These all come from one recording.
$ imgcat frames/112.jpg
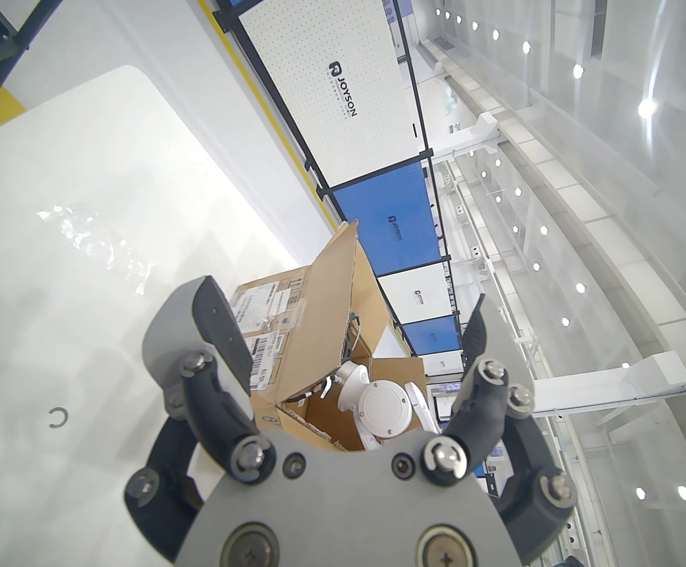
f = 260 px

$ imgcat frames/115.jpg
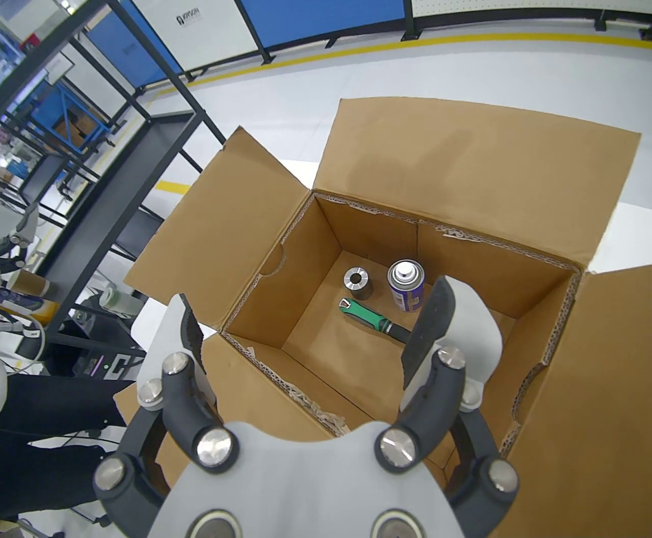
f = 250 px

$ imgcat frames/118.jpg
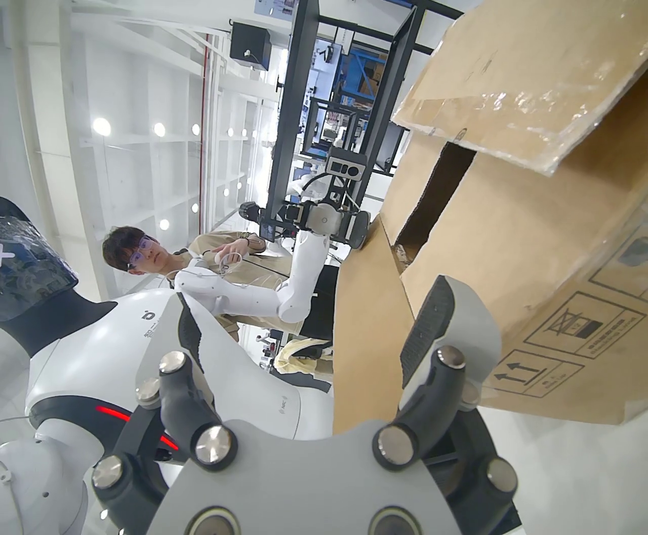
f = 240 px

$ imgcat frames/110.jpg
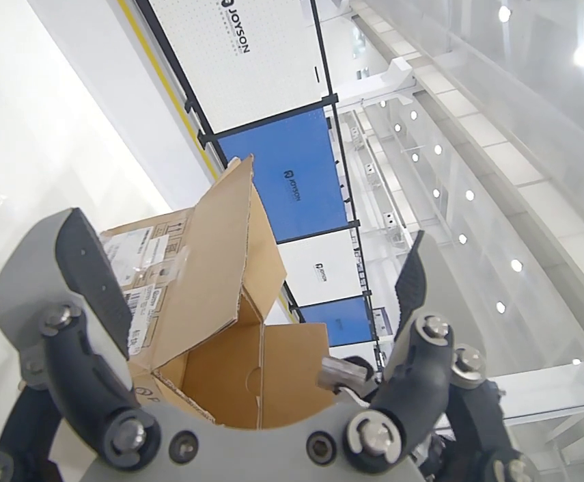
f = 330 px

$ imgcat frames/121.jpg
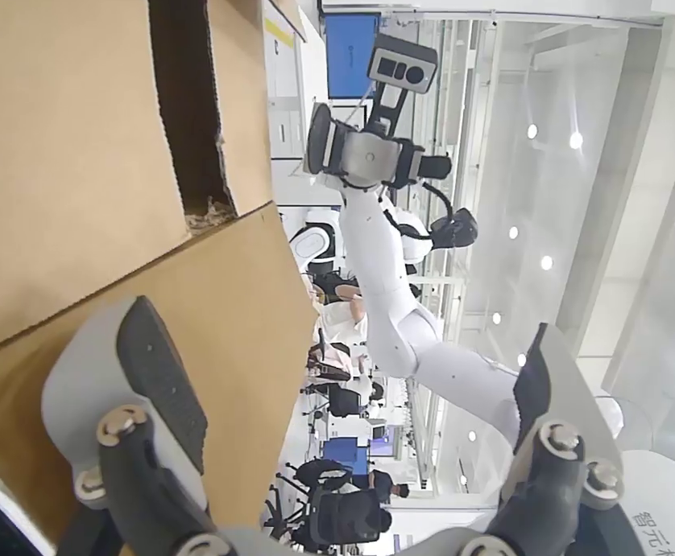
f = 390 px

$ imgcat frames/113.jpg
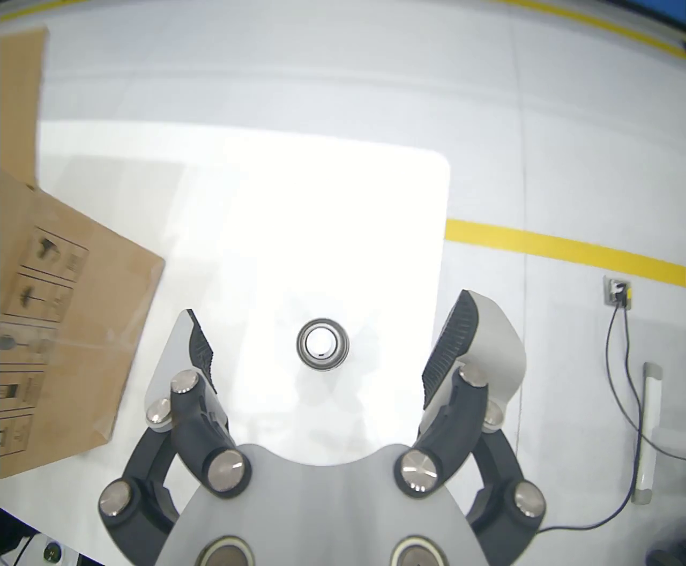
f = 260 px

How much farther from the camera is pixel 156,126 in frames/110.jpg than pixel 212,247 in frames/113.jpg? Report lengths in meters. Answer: 1.63 metres.
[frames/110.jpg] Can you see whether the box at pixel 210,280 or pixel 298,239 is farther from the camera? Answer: Pixel 298,239.
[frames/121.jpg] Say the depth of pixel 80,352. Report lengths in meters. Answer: ~0.09 metres.
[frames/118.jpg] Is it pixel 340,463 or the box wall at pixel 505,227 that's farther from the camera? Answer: The box wall at pixel 505,227.
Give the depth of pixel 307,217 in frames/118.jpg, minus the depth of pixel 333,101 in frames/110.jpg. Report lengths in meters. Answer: -2.12 metres.
